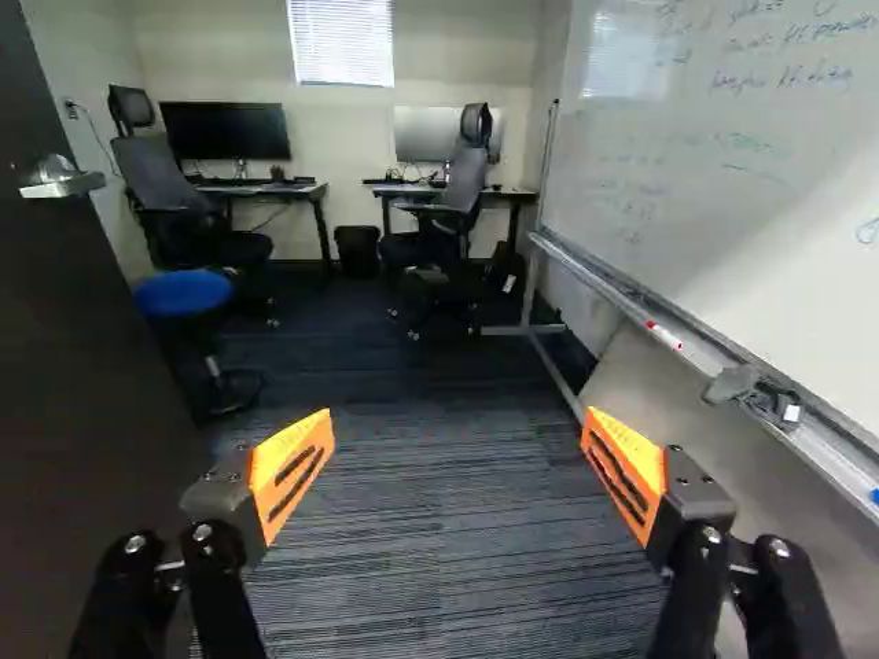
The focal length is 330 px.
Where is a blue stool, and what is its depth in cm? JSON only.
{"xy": [184, 302], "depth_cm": 113.0}
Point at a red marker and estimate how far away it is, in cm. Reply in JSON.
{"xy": [664, 335], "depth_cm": 79.3}
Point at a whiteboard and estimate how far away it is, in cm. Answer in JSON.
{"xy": [712, 170], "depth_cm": 70.4}
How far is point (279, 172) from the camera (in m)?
2.606
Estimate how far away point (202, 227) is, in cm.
193.6
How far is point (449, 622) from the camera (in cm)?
83.3
